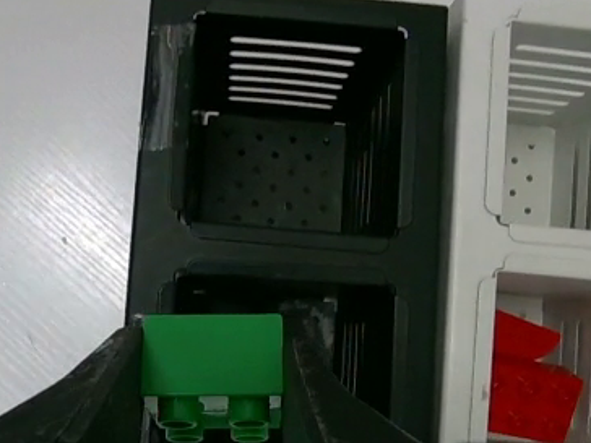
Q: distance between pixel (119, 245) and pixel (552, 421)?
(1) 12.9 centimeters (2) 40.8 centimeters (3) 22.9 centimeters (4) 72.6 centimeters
(3)
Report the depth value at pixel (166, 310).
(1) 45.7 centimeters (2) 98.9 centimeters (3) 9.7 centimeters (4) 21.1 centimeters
(4)
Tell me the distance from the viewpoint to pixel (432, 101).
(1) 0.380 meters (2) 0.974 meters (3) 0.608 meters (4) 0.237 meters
(4)
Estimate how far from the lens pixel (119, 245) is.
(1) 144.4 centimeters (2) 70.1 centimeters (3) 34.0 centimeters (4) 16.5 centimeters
(3)
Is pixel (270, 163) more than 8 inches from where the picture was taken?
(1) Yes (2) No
(1)
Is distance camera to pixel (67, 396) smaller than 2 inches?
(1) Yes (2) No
(2)
